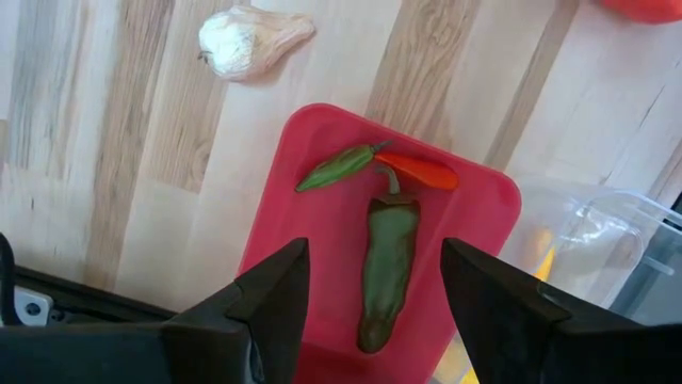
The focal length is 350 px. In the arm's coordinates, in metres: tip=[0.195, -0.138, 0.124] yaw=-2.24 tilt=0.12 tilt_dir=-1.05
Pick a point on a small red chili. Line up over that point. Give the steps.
Small red chili: pixel (419, 170)
Where the gripper would land: (351, 179)
Offset right in the image ≈ 0.044 m
Offset up in the image ≈ 0.008 m
Image right, in the arm's axes = (cos(yaw), sin(yaw)) = (cos(-2.24), sin(-2.24)) = (-0.620, -0.784)
Image up, in the arm's axes = (-sin(yaw), cos(yaw)) = (0.784, -0.620)
Move = offset right × image right + offset up × image up = 0.044 × (-0.620, -0.784) + 0.008 × (0.784, -0.620) = (-0.021, -0.039) m
Target = tip + move = (0.195, -0.138) + (-0.021, -0.039) = (0.174, -0.177) m
Distance to move = √((-0.021)² + (-0.039)²) = 0.044 m
Lined up before moving (within 0.02 m)? 0.044 ≥ 0.02, so no
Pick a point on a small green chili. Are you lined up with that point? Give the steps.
Small green chili: pixel (336, 169)
Where the gripper would land: (351, 179)
Offset right in the image ≈ -0.010 m
Offset up in the image ≈ 0.009 m
Image right, in the arm's axes = (cos(yaw), sin(yaw)) = (cos(-2.24), sin(-2.24)) = (-0.620, -0.784)
Image up, in the arm's axes = (-sin(yaw), cos(yaw)) = (0.784, -0.620)
Move = offset right × image right + offset up × image up = -0.010 × (-0.620, -0.784) + 0.009 × (0.784, -0.620) = (0.013, 0.002) m
Target = tip + move = (0.195, -0.138) + (0.013, 0.002) = (0.208, -0.136) m
Distance to move = √(0.013² + 0.002²) = 0.013 m
Lined up (within 0.02 m)? 0.013 < 0.02, so yes
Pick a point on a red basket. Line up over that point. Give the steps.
Red basket: pixel (319, 203)
Where the gripper would land: (351, 179)
Offset right in the image ≈ -0.021 m
Offset up in the image ≈ -0.017 m
Image right, in the arm's axes = (cos(yaw), sin(yaw)) = (cos(-2.24), sin(-2.24)) = (-0.620, -0.784)
Image up, in the arm's axes = (-sin(yaw), cos(yaw)) = (0.784, -0.620)
Move = offset right × image right + offset up × image up = -0.021 × (-0.620, -0.784) + (-0.017) × (0.784, -0.620) = (0.000, 0.027) m
Target = tip + move = (0.195, -0.138) + (0.000, 0.027) = (0.195, -0.111) m
Distance to move = √(0.000² + 0.027²) = 0.027 m
Lined up before moving (within 0.02 m)? 0.027 ≥ 0.02, so no
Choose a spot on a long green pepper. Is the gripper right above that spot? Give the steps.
Long green pepper: pixel (386, 266)
Where the gripper would land: (351, 179)
Offset right in the image ≈ 0.021 m
Offset up in the image ≈ -0.049 m
Image right, in the arm's axes = (cos(yaw), sin(yaw)) = (cos(-2.24), sin(-2.24)) = (-0.620, -0.784)
Image up, in the arm's axes = (-sin(yaw), cos(yaw)) = (0.784, -0.620)
Move = offset right × image right + offset up × image up = 0.021 × (-0.620, -0.784) + (-0.049) × (0.784, -0.620) = (-0.051, 0.014) m
Target = tip + move = (0.195, -0.138) + (-0.051, 0.014) = (0.144, -0.124) m
Distance to move = √((-0.051)² + 0.014²) = 0.053 m
Lined up (within 0.02 m)? 0.053 ≥ 0.02, so no
